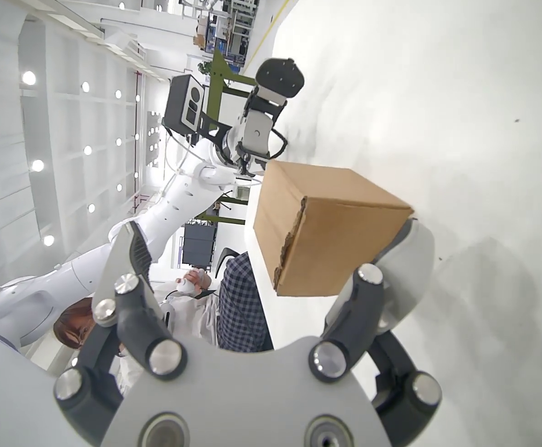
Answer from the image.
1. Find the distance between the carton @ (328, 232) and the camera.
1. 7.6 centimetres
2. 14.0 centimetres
2
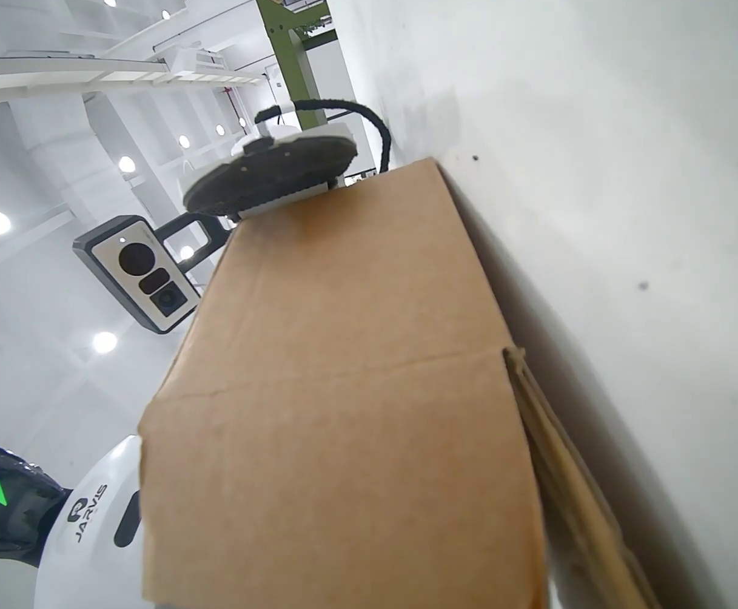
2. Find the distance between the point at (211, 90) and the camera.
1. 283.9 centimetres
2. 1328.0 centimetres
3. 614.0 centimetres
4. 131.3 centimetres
3
